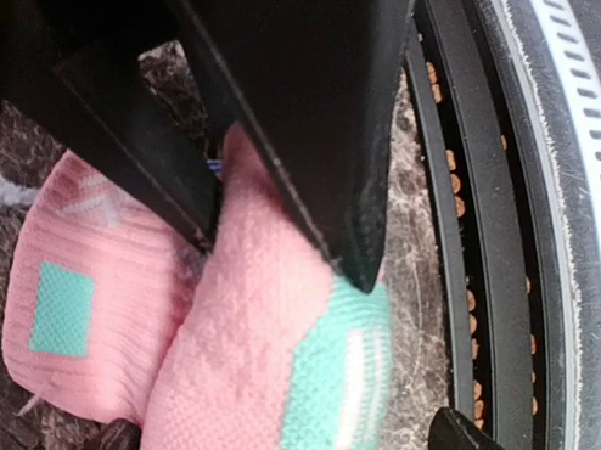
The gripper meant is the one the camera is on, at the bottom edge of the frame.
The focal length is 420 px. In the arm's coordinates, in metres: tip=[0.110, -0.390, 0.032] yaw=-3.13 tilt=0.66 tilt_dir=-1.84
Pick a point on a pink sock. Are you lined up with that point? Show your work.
Pink sock: at (270, 394)
Going straight down, the gripper lands at: (287, 437)
Gap right in the picture ~ -0.008 m
Gap up in the picture ~ 0.016 m
Picture right, in the arm's axes = (cos(yaw), sin(yaw)) = (cos(-3.13), sin(-3.13)) = (-1.000, -0.012)
Picture up, in the arm's axes = (-sin(yaw), cos(yaw)) = (0.012, -1.000)
Move = gap right * picture right + gap up * picture up = -0.008 * (-1.000, -0.012) + 0.016 * (0.012, -1.000) = (0.008, -0.016) m
Target = tip + move = (0.110, -0.390) + (0.008, -0.016) = (0.118, -0.406) m
Length of the move = sqrt(0.008**2 + (-0.016)**2) = 0.018 m
Lined up (within 0.02 m)? 0.018 < 0.02, so yes
